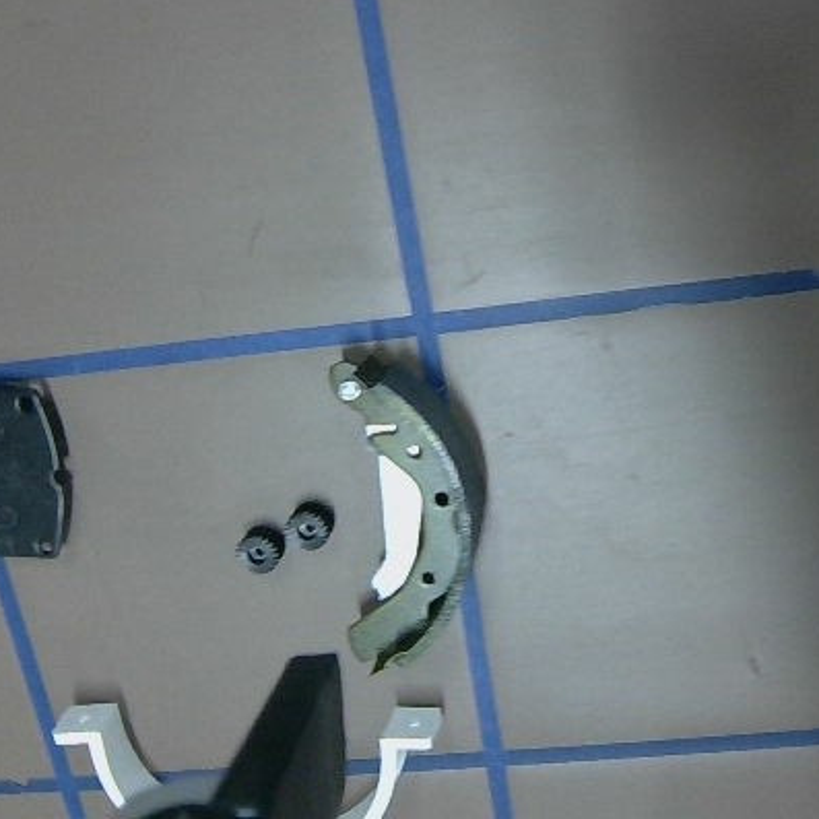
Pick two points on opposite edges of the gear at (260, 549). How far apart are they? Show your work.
Actual size ≈ 2.3 cm
Endpoints: (245, 565), (280, 530)
Apparent size = √((280 - 245)² + (565 - 530)²) = 49 px
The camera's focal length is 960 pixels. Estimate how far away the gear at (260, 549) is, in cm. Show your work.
Depth = focal length · actual size / apparent size = 960 · 2.3 / 49 = 45.1 cm
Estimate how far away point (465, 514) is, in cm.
43.8
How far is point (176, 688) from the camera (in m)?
0.509
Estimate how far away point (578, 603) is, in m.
0.477
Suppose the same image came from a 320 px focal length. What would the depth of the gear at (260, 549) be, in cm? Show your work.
Depth = focal length · actual size / apparent size = 320 · 2.3 / 49 = 15.0 cm
